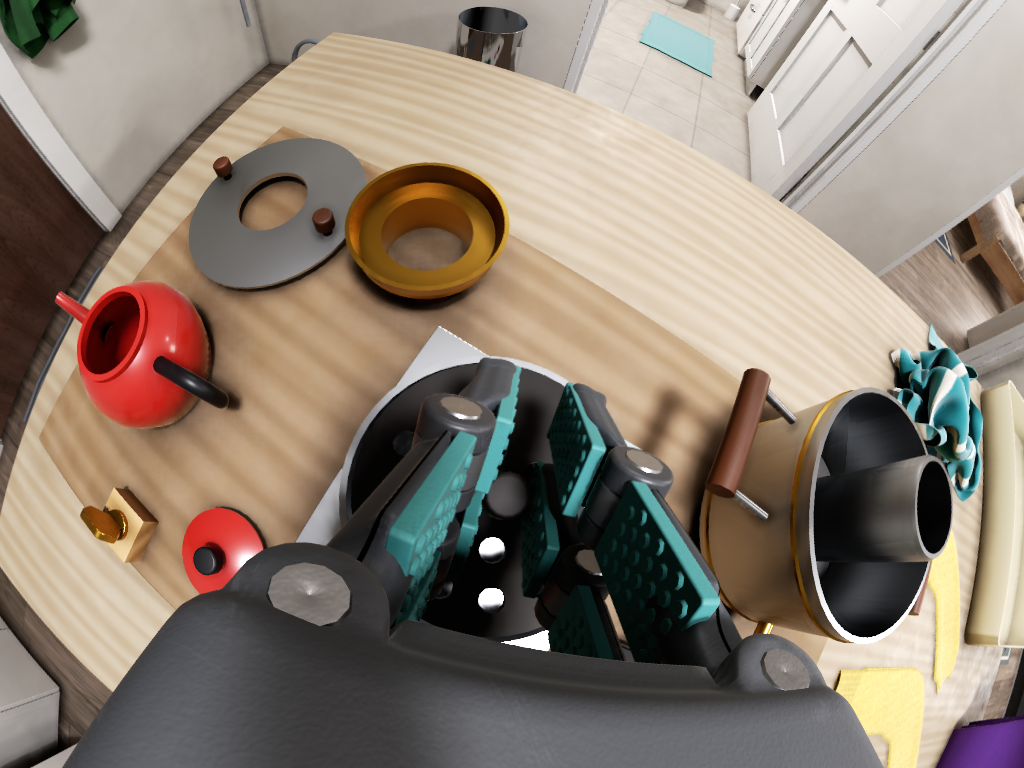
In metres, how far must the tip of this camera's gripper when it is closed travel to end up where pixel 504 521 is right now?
0.05

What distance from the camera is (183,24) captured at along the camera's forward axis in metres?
0.82

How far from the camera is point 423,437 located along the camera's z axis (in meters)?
0.08

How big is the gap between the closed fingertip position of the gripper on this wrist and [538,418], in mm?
56

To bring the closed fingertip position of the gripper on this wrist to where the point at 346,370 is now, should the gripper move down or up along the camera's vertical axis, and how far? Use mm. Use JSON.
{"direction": "up", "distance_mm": 34}

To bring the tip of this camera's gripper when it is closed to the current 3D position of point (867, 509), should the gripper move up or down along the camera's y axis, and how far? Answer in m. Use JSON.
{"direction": "down", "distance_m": 0.045}

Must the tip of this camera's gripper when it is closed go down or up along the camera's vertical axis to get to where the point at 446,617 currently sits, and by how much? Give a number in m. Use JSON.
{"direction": "down", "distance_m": 0.068}

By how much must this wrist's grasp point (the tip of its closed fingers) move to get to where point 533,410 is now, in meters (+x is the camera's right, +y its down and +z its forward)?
(0.007, -0.013, 0.056)

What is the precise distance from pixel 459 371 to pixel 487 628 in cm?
10.8

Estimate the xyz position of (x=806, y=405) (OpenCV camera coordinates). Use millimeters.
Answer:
(280, 20, 342)

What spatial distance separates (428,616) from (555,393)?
108 millimetres

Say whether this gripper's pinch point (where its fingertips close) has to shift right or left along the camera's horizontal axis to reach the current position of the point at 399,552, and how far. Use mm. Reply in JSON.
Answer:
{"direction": "left", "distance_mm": 16}

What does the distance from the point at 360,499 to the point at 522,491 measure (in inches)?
2.75

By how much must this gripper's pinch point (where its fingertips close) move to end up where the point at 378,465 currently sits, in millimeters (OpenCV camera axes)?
(-56, 8, 38)

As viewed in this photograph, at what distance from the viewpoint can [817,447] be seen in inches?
7.26

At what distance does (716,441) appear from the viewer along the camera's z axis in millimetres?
304

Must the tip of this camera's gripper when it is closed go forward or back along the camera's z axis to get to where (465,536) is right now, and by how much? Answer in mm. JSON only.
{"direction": "back", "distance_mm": 25}

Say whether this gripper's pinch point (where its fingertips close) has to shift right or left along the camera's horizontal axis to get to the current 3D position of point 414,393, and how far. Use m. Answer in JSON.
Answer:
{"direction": "left", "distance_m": 0.043}

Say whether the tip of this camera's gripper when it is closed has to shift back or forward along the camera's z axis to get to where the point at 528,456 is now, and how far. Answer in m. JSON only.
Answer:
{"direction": "forward", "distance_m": 0.049}

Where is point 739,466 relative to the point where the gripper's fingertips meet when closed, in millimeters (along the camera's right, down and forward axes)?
(112, 17, 65)
